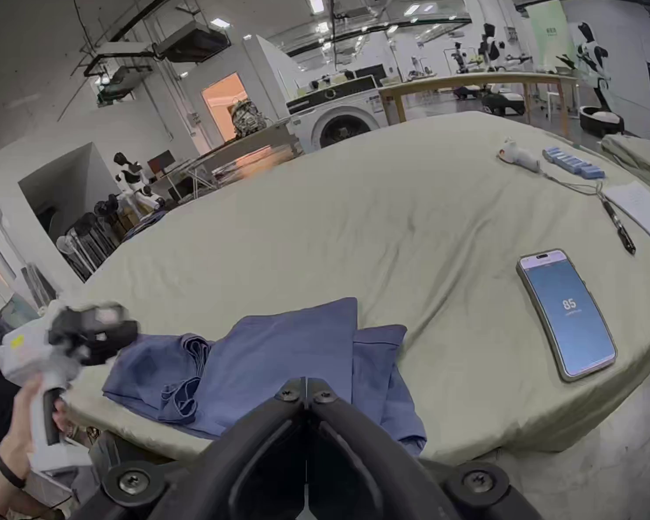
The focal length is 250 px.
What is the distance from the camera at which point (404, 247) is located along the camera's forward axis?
34.2 centimetres

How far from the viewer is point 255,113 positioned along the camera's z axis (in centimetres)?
161.5

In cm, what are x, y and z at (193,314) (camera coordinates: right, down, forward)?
(-22.5, 9.3, 38.0)

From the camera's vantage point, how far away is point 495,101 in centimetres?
279.2

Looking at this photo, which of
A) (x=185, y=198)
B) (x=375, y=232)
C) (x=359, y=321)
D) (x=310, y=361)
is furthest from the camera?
(x=185, y=198)

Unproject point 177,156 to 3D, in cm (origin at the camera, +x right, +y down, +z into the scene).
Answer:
(-376.6, -276.5, 537.7)

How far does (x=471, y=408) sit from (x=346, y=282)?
21.2 cm

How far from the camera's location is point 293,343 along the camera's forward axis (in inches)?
9.58

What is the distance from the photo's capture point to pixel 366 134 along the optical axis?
3.435ft

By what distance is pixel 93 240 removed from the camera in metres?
3.437

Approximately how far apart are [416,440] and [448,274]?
0.186 meters

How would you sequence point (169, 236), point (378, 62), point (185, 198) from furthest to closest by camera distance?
point (378, 62) → point (185, 198) → point (169, 236)

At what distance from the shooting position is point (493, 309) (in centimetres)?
21.6

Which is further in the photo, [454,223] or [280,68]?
[280,68]

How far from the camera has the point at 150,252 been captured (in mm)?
751

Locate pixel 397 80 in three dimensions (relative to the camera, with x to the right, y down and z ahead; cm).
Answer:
(59.8, -141.6, 161.0)

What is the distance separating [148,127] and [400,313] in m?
7.005

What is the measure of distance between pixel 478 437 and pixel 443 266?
19.7 centimetres

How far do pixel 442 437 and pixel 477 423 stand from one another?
3.0 cm

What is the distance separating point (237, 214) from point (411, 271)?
0.578 m

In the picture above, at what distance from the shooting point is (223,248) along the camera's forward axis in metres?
0.551

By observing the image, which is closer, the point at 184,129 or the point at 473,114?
the point at 473,114

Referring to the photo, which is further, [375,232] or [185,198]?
[185,198]
